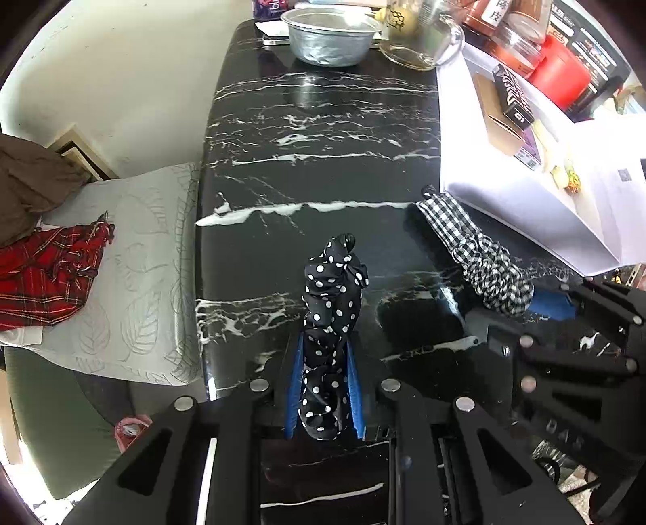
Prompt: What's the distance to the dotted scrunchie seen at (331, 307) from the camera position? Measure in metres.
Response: Close to 0.115 metres.

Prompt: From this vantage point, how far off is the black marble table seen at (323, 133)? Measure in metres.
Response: It's about 0.161 metres away.

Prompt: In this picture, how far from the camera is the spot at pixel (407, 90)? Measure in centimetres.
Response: 18.7 centimetres, roughly.

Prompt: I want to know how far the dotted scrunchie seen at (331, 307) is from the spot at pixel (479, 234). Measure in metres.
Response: They're about 0.098 metres apart.

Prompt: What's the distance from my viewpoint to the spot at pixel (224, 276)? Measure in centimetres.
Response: It's roughly 13.3 centimetres from the lens.

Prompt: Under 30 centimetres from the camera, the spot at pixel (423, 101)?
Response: yes

